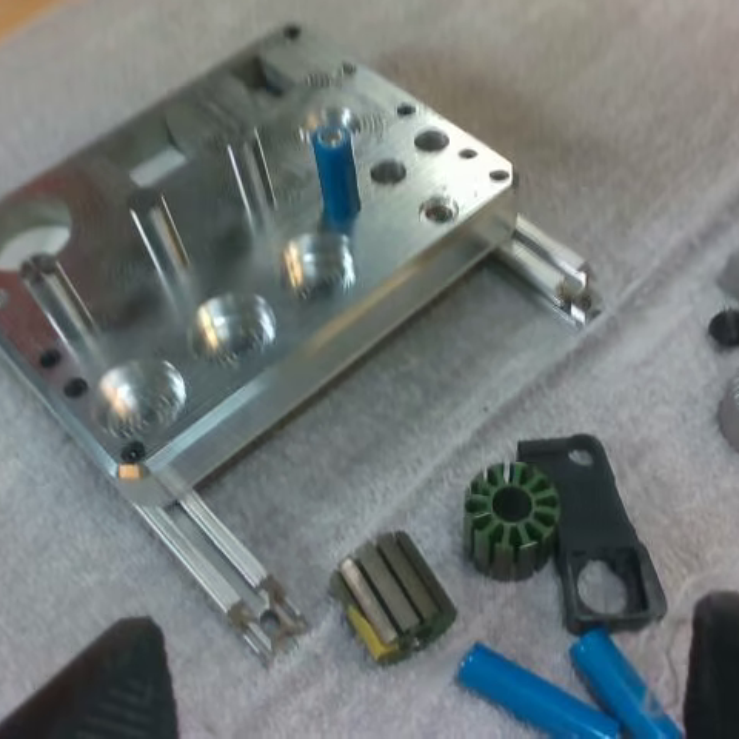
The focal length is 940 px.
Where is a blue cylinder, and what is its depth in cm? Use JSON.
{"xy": [602, 665], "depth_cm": 38.0}
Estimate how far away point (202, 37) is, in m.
0.633
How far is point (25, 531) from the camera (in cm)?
44.7
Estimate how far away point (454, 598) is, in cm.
41.5
